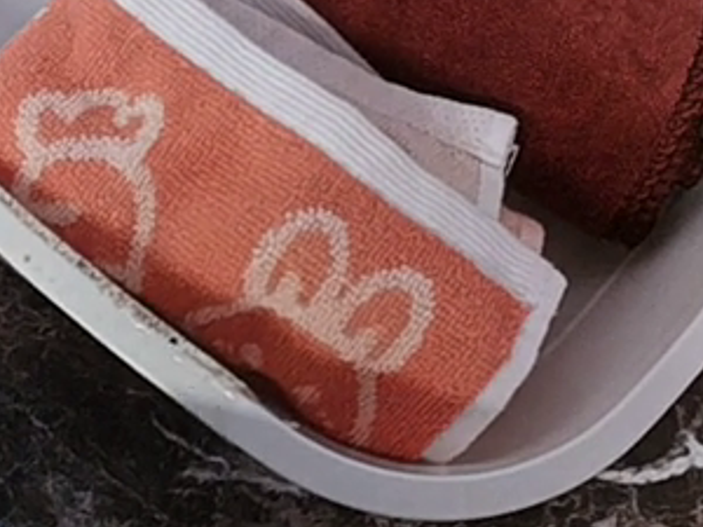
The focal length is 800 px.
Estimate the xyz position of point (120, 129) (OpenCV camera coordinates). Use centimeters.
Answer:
(-4.9, -2.8, 16.6)

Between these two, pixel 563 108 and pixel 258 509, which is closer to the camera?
pixel 563 108

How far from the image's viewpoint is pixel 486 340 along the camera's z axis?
158 millimetres

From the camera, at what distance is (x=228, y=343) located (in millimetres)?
171

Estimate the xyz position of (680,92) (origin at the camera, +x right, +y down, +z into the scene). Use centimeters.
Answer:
(8.5, -4.2, 19.1)

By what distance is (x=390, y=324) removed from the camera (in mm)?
159

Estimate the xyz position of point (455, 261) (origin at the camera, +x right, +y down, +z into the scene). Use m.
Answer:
(0.021, 0.000, 0.162)

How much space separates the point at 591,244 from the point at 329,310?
105 millimetres

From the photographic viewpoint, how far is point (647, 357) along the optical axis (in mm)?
163

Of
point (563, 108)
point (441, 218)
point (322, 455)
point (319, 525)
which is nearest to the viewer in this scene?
point (322, 455)

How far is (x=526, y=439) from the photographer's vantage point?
0.16 m

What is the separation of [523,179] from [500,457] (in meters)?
0.09

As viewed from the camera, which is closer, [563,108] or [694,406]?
[563,108]

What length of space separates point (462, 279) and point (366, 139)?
0.04 meters

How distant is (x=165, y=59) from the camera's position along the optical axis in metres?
0.17

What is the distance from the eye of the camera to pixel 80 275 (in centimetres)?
15.1

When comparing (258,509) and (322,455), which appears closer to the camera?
(322,455)

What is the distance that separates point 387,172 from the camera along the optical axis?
6.61 inches

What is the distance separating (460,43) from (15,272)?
148 millimetres

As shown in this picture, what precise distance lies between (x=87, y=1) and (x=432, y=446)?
12.3cm

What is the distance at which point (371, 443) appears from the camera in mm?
171

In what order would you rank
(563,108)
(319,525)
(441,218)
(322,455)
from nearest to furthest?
(322,455)
(441,218)
(563,108)
(319,525)
